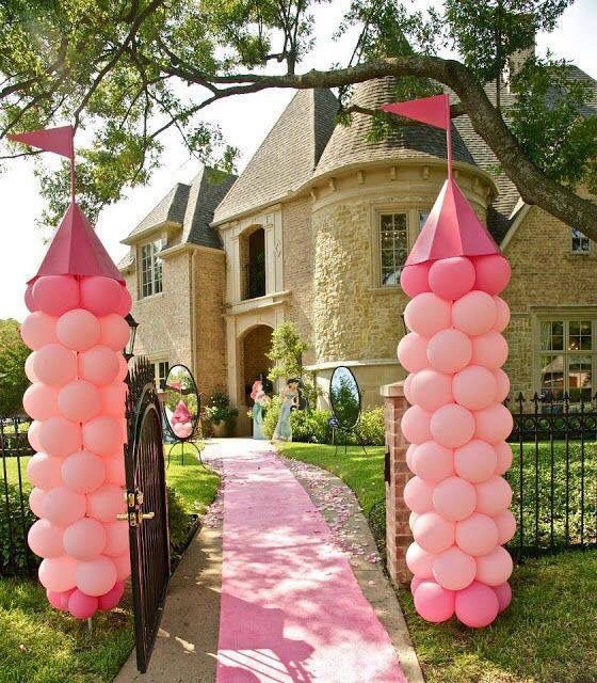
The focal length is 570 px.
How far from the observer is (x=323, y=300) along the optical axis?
618 inches

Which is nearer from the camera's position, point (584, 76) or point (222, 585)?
point (222, 585)

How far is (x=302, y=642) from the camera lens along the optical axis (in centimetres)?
388

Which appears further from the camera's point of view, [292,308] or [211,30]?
[292,308]

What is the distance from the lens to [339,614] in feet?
14.1

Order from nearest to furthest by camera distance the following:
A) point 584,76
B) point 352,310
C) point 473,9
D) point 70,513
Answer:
1. point 70,513
2. point 473,9
3. point 352,310
4. point 584,76

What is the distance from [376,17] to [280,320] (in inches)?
376

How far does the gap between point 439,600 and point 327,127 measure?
1659 cm

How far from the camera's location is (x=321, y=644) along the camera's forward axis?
3.85m

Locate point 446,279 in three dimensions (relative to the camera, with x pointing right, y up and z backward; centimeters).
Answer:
(101, 43, -387)

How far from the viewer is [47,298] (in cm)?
404

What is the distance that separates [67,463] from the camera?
3936 millimetres

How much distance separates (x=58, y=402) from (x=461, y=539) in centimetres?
296

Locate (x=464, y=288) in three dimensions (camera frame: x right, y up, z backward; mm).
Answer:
(1137, 362, -3883)

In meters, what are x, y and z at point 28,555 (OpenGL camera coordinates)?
(-2.41, -1.91, -5.05)

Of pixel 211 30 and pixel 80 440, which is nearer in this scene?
pixel 80 440

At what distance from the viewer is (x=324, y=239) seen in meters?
15.7

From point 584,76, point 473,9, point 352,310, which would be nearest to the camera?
point 473,9

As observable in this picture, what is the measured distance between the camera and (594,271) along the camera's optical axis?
14992 millimetres

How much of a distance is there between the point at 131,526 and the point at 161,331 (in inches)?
686

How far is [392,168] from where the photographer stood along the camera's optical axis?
14.4m

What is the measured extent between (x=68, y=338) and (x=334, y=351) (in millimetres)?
11590

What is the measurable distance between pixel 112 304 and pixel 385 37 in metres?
7.38
